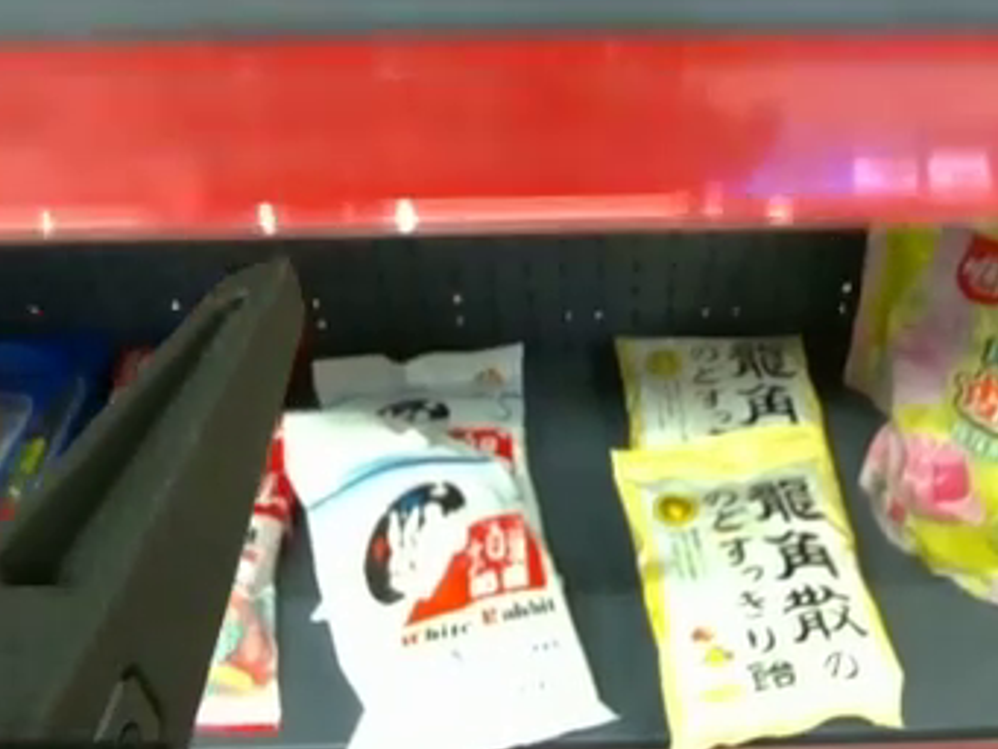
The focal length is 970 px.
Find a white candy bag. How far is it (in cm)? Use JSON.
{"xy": [460, 653], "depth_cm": 48.2}
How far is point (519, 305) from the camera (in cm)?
65.1
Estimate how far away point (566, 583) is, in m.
0.56
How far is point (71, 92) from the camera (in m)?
0.19
